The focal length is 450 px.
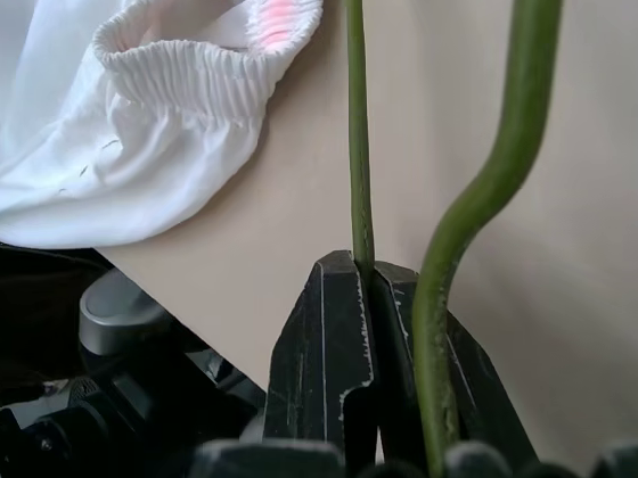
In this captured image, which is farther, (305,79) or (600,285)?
(305,79)

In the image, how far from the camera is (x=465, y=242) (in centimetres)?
6.0

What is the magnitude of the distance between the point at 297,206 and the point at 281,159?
0.059 feet

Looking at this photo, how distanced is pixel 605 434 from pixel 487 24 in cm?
11.3

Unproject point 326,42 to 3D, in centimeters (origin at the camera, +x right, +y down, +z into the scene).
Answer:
(0.2, -6.5, 15.0)

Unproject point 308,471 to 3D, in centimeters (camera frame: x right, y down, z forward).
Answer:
(-0.1, 2.6, 4.9)

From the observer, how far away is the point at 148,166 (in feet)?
0.576

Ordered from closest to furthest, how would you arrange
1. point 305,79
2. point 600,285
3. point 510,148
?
1. point 510,148
2. point 600,285
3. point 305,79

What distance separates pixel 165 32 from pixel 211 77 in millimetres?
38

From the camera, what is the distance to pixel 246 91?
0.145m

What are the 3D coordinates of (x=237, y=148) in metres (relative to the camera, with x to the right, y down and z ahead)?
(-0.029, -0.033, 0.162)

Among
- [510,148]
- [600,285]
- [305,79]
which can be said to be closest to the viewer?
[510,148]

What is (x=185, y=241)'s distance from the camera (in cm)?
19.5

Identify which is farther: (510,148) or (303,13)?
(303,13)

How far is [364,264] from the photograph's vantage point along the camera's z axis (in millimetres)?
85

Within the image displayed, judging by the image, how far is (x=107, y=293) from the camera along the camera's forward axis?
434 millimetres

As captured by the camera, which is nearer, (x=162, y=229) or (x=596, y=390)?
(x=596, y=390)

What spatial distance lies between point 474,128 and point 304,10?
6.5 centimetres

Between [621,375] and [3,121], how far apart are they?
0.376 meters

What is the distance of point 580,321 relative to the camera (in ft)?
0.372

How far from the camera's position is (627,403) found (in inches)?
4.25

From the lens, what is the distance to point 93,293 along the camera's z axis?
0.439 m

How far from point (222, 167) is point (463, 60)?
0.089 m
